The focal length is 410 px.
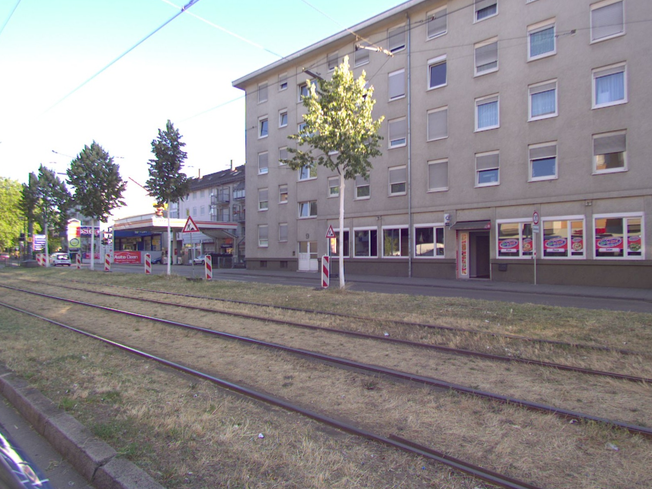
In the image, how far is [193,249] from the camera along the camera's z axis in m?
67.4

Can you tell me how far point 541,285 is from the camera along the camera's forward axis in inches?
684

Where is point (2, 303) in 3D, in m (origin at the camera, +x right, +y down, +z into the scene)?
(-9.40, 1.66, 12.06)

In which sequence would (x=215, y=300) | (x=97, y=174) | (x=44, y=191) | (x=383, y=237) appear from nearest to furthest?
(x=215, y=300) → (x=383, y=237) → (x=97, y=174) → (x=44, y=191)

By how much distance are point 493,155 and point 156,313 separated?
1687cm

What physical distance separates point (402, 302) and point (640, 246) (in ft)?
39.3

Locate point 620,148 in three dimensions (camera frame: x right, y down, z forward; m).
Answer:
(11.94, -3.81, 16.43)

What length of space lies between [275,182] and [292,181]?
181 cm

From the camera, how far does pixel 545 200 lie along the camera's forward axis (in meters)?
18.2

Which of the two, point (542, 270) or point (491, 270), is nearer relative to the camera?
point (542, 270)

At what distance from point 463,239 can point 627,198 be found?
7.05 metres

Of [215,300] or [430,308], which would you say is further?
[215,300]

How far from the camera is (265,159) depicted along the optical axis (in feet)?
102

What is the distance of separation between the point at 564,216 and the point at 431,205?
635 cm

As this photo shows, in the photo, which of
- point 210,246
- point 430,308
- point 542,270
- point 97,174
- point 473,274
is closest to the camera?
point 430,308

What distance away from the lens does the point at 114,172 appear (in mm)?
27034

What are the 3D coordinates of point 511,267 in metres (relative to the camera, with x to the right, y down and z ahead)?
(8.73, 1.03, 19.17)

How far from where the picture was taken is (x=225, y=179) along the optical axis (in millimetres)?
63249

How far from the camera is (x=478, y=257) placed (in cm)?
2300

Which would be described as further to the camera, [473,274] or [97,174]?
[97,174]

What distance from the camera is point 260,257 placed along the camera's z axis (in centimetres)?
3111

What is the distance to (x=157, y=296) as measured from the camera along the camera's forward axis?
44.3 ft

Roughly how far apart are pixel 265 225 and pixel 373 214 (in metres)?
9.89
